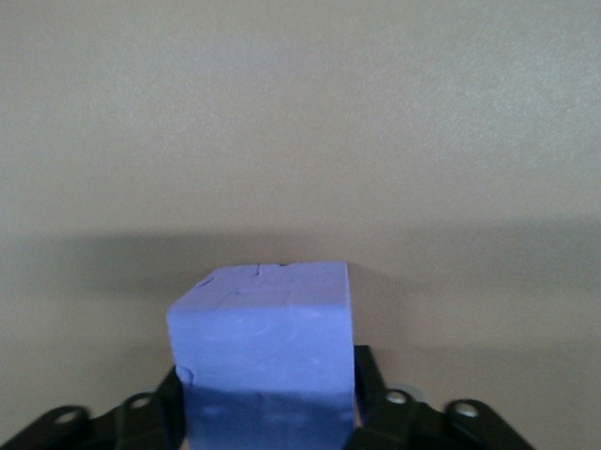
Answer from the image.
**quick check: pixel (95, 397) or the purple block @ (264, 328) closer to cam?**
The purple block @ (264, 328)

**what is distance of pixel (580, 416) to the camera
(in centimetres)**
16.7 centimetres

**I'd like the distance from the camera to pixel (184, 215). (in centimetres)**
18.0 centimetres

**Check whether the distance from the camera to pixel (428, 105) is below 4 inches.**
No

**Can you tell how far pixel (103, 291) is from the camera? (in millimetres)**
192 millimetres

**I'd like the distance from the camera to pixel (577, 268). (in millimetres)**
158 millimetres

